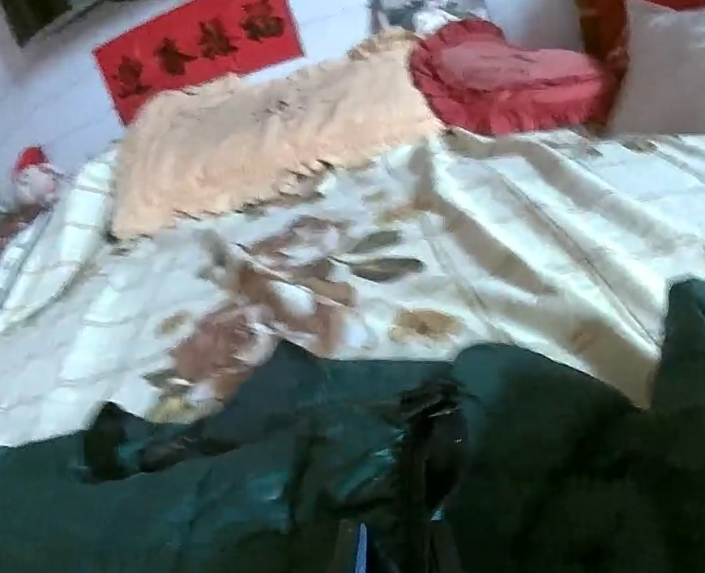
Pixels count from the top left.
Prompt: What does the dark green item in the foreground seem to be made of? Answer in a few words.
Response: Fabric, slightly shiny

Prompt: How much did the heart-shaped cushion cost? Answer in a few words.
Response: Can't tell from the photo

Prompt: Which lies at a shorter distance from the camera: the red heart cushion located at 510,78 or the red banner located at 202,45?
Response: the red heart cushion

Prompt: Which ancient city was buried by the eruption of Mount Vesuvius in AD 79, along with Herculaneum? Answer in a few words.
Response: Pompeii

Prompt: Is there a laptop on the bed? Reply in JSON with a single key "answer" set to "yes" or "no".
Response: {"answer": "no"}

